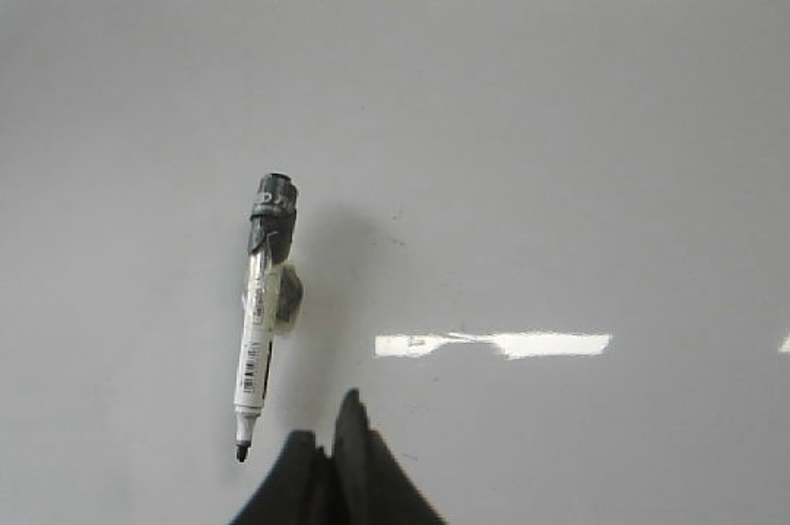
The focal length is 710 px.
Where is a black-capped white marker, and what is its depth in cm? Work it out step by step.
Location: (260, 328)
Endpoints: (246, 457), (278, 173)
Apparent span = √((278 - 246)² + (457 - 173)²) = 286 px
Real span ≈ 13.7 cm
Depth = focal length · real span / apparent span = 710 · 13.7 / 286 = 34.0 cm
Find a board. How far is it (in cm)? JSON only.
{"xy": [570, 175], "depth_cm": 37.5}
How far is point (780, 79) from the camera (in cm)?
38.4
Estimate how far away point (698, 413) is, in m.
0.36
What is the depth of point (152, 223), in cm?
36.9
